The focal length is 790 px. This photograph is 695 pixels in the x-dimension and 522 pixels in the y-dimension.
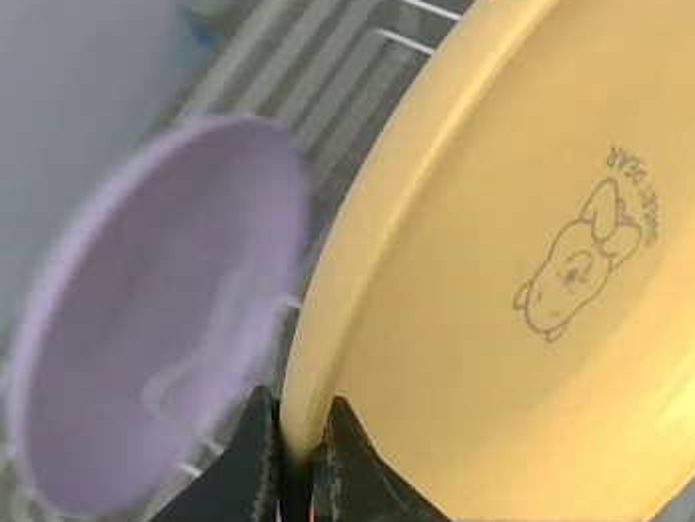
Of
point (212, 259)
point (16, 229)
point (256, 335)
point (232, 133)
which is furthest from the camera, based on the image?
point (16, 229)

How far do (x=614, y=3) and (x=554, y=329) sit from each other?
84mm

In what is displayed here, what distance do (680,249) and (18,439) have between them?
0.239 m

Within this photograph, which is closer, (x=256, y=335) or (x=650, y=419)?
(x=650, y=419)

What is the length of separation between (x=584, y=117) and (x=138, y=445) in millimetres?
284

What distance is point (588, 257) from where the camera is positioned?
0.199 metres

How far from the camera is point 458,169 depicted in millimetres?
152

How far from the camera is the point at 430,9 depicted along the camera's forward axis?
51.4 cm

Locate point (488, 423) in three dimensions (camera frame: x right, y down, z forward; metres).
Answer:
(0.037, 0.043, 0.206)

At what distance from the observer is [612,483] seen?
23.6cm

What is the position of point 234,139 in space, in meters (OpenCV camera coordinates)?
(-0.048, -0.051, 0.335)

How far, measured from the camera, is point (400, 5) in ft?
1.776

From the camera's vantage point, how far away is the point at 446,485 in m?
0.200

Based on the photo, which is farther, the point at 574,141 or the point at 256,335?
the point at 256,335

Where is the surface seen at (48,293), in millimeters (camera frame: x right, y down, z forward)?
(-112, 12, 290)

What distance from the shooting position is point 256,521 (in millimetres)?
83

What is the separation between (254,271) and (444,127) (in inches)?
12.43

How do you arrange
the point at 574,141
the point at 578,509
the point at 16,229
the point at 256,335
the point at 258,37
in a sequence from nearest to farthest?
the point at 574,141, the point at 578,509, the point at 256,335, the point at 16,229, the point at 258,37

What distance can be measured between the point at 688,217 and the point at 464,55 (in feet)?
0.462

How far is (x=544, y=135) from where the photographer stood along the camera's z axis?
166mm

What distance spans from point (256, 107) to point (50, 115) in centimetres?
12.9

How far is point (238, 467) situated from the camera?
3.96 inches

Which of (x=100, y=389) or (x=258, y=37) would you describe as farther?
(x=258, y=37)
